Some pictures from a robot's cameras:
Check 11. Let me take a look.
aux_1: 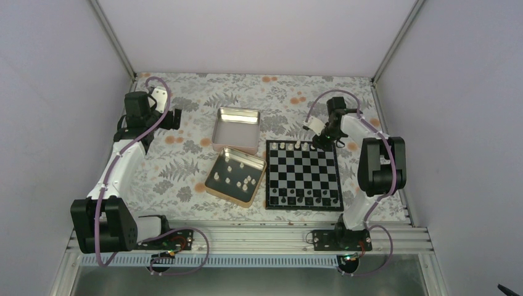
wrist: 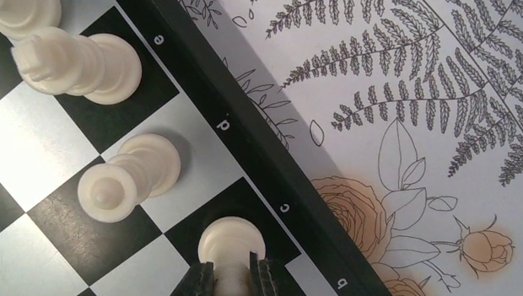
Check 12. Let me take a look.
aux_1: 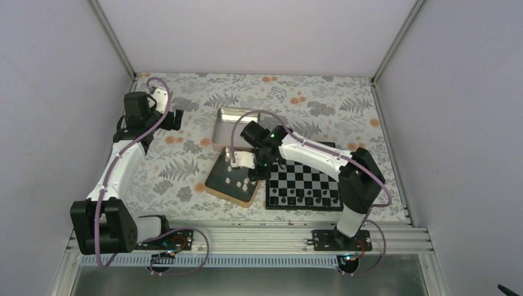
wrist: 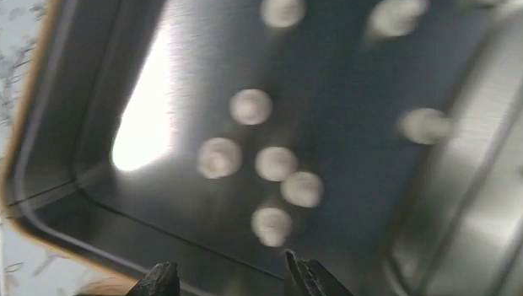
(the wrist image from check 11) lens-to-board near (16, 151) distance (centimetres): 11
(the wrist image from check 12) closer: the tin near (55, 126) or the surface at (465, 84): tin near (55, 126)
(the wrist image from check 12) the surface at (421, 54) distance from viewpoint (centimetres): 17
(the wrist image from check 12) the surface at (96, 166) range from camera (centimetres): 17
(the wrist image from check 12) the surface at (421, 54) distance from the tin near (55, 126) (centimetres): 16
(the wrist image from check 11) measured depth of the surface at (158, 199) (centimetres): 11
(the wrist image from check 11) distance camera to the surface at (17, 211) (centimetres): 11
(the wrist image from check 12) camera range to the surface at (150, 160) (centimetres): 17
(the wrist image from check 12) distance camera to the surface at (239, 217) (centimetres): 17
